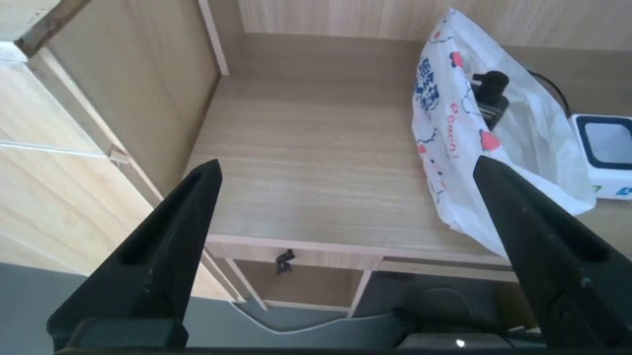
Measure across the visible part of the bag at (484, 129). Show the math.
True size ≈ 20.8 cm
Opposite edges: (422, 164), (549, 93)
Apparent size = √((549 - 422)² + (164 - 93)²) = 145 px
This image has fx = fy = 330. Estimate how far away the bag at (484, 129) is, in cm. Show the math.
Distance = focal length × true size / apparent size = 330 × 20.8 / 145 = 47.3 cm
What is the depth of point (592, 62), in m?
0.592
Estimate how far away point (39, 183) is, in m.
0.434
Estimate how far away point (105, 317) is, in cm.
6.8
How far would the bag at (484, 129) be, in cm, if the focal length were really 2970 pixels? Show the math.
Distance = focal length × true size / apparent size = 2970 × 20.8 / 145 = 426.0 cm
